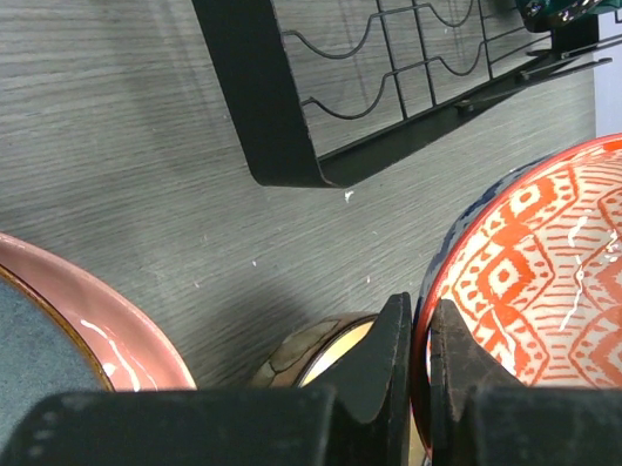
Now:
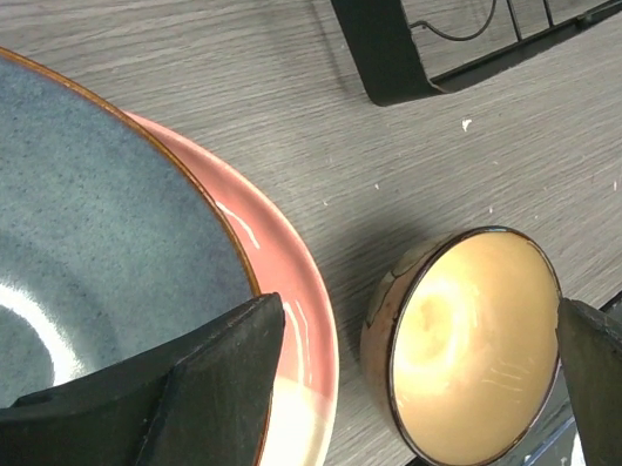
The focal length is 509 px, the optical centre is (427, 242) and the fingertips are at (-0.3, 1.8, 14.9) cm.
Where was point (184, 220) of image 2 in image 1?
[36, 356]
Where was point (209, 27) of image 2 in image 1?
[67, 92]
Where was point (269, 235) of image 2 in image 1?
[132, 342]
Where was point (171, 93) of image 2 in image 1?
[12, 167]
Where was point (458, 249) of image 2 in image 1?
[342, 342]
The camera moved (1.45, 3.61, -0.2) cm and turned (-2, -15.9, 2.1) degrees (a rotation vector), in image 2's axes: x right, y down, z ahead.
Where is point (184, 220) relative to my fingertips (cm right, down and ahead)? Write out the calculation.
Same point in image 1: (36, 356)
Lens distortion: small
With the camera's turn undone = (36, 356) rotated by (2, 15.9, -2.1) degrees = (230, 332)
Shift in y = 332 - 220 = 112 px
Pixels from centre = 332 - 242 = 90 px
Depth = (focal length * move down - pixels from centre * move ahead) / shift = (509 * 3.61 - 90 * (-0.2)) / 112 = (1837.49 - (-18)) / 112 = 1855.49 / 112 = 16.6 cm
Right of the camera = (x - centre x) * depth / focal length = (184 - 427) * 16.6 / 509 = -7.9 cm
Down from the camera = (y - centre y) * depth / focal length = (220 - 242) * 16.6 / 509 = -0.7 cm
Offset = (right, down, depth) - fingertips = (-7.9, -0.7, 16.6) - (-0.3, 1.8, 14.9) = (-7.6, -2.5, 1.7) cm
Between the fingers? no
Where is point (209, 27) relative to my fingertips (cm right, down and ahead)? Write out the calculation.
Same point in image 1: (67, 92)
Lens distortion: small
With the camera's turn undone = (67, 92) rotated by (2, 15.9, -2.1) degrees = (241, 104)
Shift in y = 104 - 27 = 77 px
Pixels from centre = 104 - 242 = -138 px
Depth = (focal length * move down - pixels from centre * move ahead) / shift = (509 * 3.61 - (-138) * (-0.2)) / 77 = (1837.49 - 27.6) / 77 = 1809.89 / 77 = 23.5 cm
Right of the camera ~ -10.2 cm
Down from the camera ~ -10.0 cm
Offset = (right, down, depth) - fingertips = (-10.2, -10.0, 23.5) - (-0.3, 1.8, 14.9) = (-9.9, -11.8, 8.6) cm
Between the fingers? no
